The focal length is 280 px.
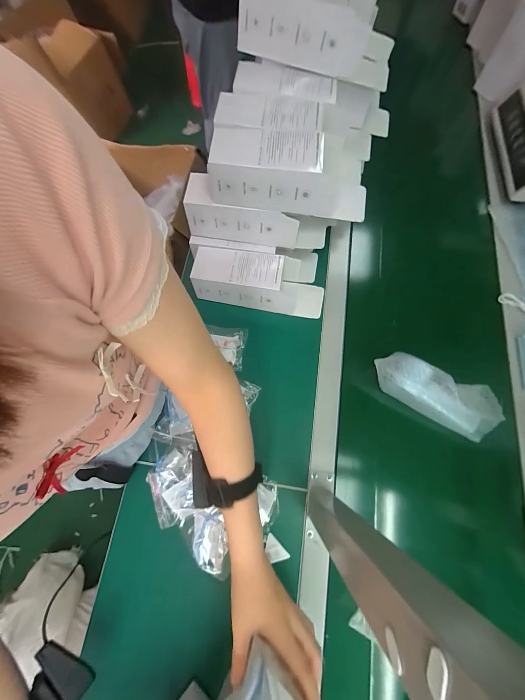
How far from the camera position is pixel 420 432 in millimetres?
613

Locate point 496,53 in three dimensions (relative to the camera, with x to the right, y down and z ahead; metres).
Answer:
(0.588, -0.746, 0.701)

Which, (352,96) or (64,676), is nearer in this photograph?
(64,676)

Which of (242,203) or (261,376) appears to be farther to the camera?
(261,376)

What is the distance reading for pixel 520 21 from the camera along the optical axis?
2.102 feet

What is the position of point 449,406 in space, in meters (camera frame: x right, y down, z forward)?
(0.298, 0.091, 0.446)

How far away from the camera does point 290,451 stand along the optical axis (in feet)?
1.670

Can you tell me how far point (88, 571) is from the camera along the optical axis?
1.010m

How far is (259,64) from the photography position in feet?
1.511

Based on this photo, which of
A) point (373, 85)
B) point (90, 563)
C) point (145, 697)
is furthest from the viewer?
point (90, 563)

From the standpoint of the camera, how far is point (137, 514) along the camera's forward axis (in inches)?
20.96

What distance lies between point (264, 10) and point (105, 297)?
1.721 feet

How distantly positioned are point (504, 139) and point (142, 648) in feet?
3.959

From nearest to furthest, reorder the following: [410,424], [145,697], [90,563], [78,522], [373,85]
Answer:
1. [145,697]
2. [373,85]
3. [410,424]
4. [90,563]
5. [78,522]

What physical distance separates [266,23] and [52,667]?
882 mm

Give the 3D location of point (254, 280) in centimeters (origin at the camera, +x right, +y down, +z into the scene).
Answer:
(-1.5, -12.4, 49.7)

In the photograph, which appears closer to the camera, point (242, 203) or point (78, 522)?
point (242, 203)

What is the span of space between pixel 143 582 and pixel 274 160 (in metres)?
0.688

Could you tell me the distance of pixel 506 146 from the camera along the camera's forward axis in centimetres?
65.1

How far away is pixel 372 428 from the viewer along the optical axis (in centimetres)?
67.0

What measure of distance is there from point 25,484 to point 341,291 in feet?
1.776

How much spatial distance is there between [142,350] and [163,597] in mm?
460

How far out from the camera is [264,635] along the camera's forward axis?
0.282 metres
